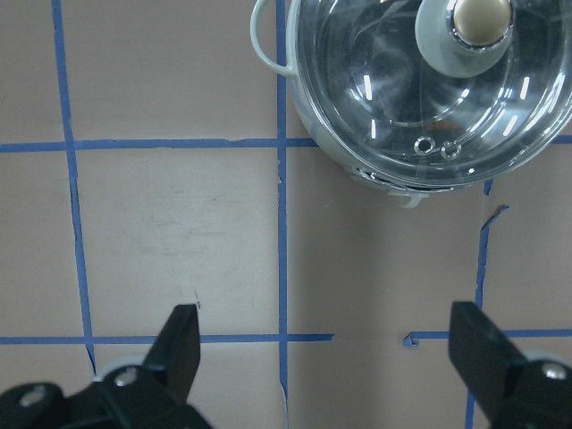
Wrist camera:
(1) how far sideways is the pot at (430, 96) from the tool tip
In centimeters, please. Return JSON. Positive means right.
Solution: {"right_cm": 11.5}
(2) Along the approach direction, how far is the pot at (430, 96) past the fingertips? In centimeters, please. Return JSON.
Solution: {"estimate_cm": 27.5}
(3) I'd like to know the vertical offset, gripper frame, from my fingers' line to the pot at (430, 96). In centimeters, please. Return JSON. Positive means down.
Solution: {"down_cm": -9.9}
